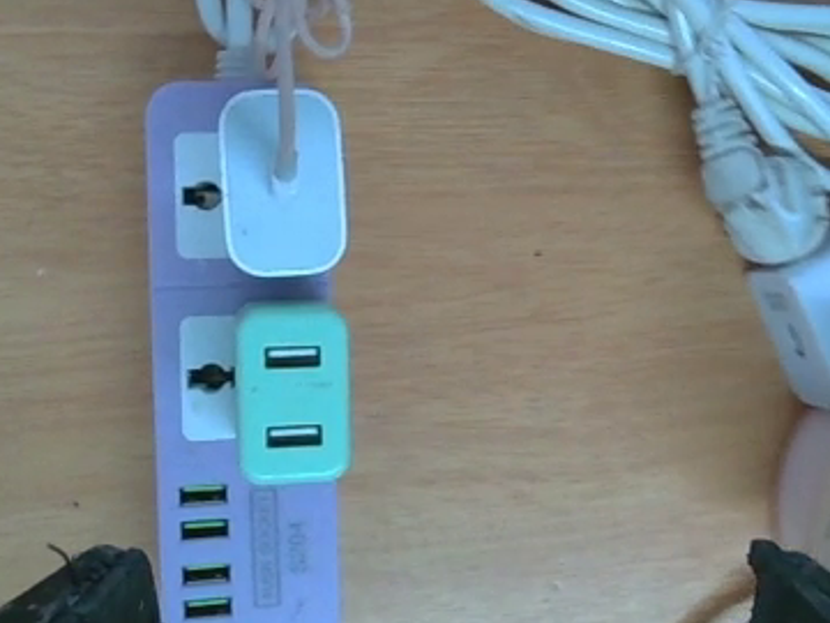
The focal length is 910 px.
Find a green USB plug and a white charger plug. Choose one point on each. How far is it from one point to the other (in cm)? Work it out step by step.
Green USB plug: at (291, 342), depth: about 20.4 cm
White charger plug: at (287, 227), depth: about 20.7 cm
Offset across the image: about 2.6 cm
Depth offset = 20.7 - 20.4 = 0.3 cm
Straight-line distance = sqrt(offset across the image^2 + depth offset^2) = sqrt(2.6^2 + 0.3^2) = 2.6 cm
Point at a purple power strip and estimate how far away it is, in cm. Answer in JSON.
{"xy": [259, 552], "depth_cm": 24.8}
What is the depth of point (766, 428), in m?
0.312
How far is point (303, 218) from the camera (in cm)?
20.7
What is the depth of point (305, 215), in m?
0.207
